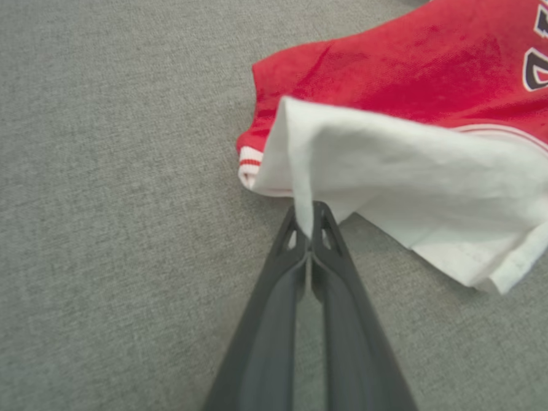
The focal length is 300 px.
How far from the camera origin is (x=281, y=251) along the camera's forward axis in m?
0.083

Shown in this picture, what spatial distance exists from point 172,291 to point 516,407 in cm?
14.3

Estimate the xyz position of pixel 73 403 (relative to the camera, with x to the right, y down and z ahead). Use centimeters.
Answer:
(-6.3, 6.2, 9.6)

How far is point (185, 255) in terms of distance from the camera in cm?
11.6

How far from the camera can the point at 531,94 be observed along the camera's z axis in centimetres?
13.3

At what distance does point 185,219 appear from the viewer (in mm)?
121

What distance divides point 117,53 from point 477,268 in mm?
200

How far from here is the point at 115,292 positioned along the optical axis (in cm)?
10.9

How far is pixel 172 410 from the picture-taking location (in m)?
0.098

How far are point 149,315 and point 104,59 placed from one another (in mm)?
130

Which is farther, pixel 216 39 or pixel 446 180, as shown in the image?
pixel 216 39

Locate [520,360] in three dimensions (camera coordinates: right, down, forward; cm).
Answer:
(10.3, 6.5, 11.5)

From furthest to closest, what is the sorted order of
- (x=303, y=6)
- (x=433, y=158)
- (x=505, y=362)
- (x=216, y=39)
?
(x=303, y=6)
(x=216, y=39)
(x=505, y=362)
(x=433, y=158)

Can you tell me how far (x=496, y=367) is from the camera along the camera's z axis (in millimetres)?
113

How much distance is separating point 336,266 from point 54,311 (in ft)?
0.320

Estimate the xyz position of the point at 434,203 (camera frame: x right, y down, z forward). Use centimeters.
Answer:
(6.0, -0.1, 10.8)

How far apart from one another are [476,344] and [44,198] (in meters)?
0.182

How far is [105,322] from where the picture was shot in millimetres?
105

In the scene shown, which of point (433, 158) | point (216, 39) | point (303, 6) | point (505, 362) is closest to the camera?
point (433, 158)

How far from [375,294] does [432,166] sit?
55 mm

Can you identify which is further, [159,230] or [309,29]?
[309,29]

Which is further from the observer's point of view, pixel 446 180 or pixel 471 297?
pixel 471 297

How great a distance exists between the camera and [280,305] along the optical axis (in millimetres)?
67
